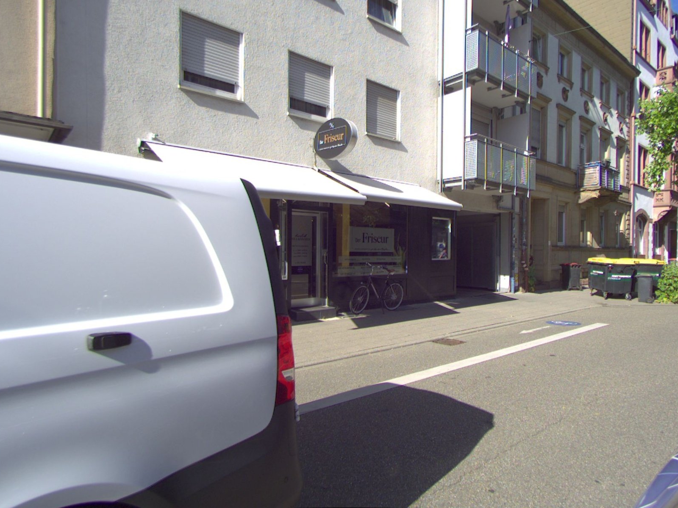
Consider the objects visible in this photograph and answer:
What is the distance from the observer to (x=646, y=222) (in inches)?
977

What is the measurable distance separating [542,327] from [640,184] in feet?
65.2

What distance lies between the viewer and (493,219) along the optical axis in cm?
1541

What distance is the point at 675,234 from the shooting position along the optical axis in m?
30.5

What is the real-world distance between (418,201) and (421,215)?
240 cm

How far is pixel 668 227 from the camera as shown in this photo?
26.9 m

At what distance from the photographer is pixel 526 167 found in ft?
41.1

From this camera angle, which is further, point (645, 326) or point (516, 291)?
point (516, 291)

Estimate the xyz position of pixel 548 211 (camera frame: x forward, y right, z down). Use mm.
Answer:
(16443, 8336, -1620)

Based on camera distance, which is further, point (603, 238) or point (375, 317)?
point (603, 238)

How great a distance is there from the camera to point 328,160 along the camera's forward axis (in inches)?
376

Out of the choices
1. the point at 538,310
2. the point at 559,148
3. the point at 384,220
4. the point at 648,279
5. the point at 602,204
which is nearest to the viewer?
the point at 538,310

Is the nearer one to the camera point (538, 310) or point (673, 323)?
point (673, 323)

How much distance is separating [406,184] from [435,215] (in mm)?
1958

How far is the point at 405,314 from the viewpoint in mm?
9759

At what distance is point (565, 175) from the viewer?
1718 cm

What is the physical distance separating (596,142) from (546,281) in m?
7.63

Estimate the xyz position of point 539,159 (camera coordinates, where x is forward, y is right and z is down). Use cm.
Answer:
(1583, 771, -346)

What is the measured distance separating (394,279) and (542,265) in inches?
364

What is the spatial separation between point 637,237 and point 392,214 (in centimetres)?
1920

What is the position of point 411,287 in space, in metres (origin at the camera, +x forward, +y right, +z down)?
(11.28, 1.99, 0.86)

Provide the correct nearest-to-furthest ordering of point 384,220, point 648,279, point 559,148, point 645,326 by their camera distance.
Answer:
point 645,326 < point 384,220 < point 648,279 < point 559,148

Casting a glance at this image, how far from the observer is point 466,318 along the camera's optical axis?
949 centimetres
